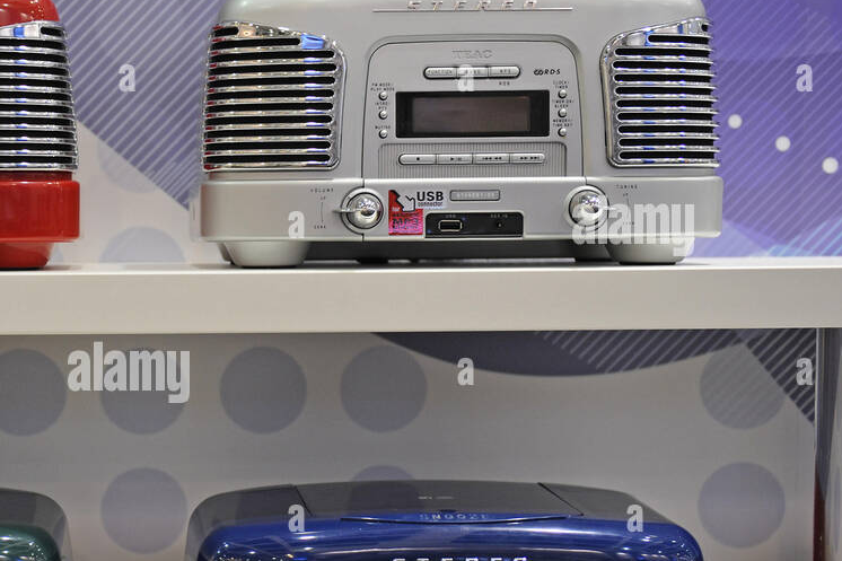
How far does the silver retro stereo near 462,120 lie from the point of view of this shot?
1.39 metres
